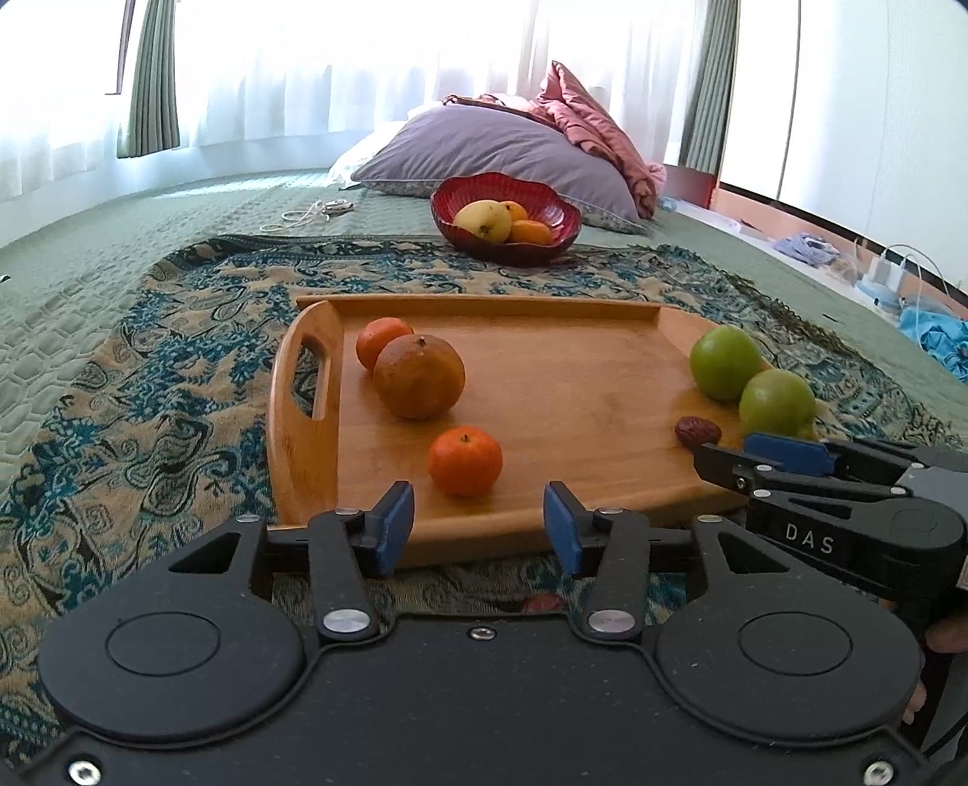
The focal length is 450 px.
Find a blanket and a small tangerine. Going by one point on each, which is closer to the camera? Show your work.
Blanket: at (152, 375), depth: about 26.9 cm
Small tangerine: at (464, 461), depth: about 20.3 cm
Compare the depths: 20.3 < 26.9
Closer: small tangerine
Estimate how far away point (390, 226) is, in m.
0.710
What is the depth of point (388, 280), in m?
0.462
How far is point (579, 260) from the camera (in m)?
0.608
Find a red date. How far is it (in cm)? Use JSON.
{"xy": [697, 431], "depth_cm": 25.5}
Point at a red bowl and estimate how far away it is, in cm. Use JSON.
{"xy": [545, 209], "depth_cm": 65.0}
